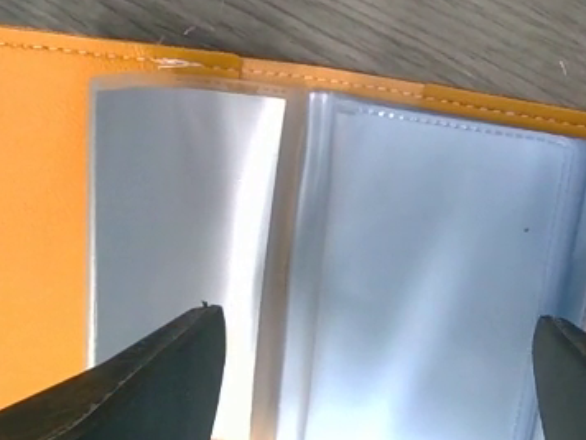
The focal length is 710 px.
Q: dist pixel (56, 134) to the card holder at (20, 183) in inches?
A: 0.5 in.
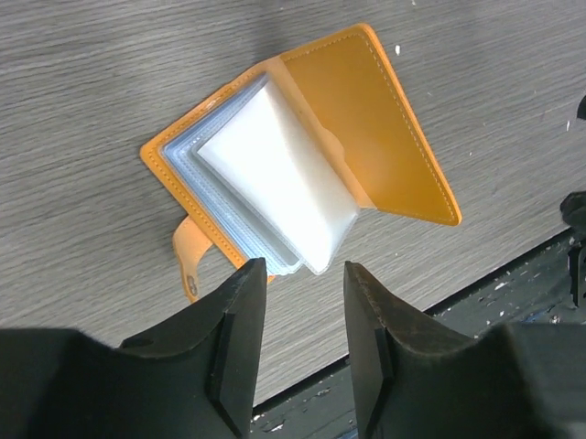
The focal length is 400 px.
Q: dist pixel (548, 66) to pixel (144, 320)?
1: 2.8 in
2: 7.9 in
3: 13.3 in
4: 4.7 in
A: 3
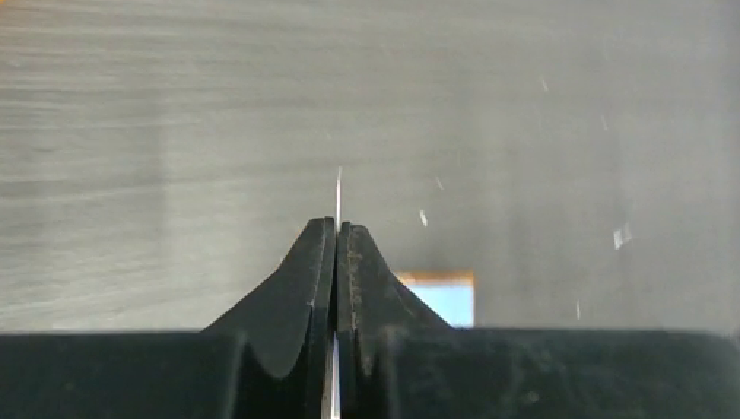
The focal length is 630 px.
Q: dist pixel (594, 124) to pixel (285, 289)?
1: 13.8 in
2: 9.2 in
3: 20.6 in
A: 3
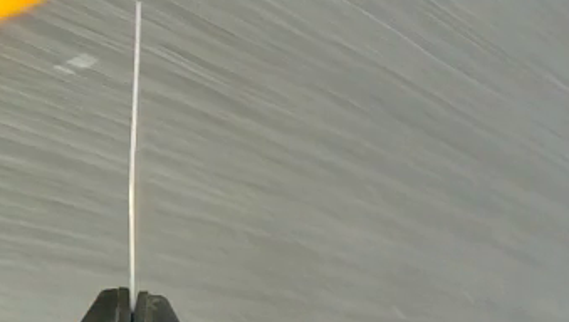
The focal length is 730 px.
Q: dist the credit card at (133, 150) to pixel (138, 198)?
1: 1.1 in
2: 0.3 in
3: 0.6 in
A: 1
